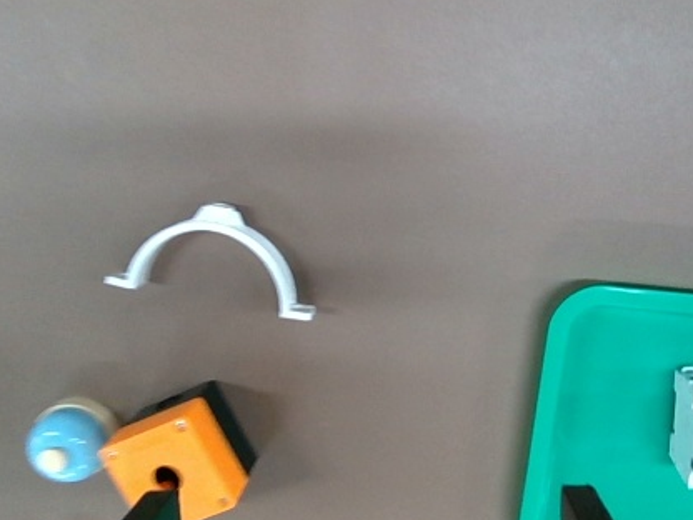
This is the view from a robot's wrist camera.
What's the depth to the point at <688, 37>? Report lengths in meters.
Approx. 0.403 meters
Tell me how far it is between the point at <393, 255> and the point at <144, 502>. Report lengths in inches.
Approx. 13.3 inches
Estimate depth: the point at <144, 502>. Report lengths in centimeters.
Approx. 14.6 centimeters
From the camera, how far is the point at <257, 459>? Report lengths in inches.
Approx. 20.7 inches
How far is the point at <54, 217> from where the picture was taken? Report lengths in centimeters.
Approx. 50.2 centimeters
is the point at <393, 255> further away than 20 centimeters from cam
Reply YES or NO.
YES
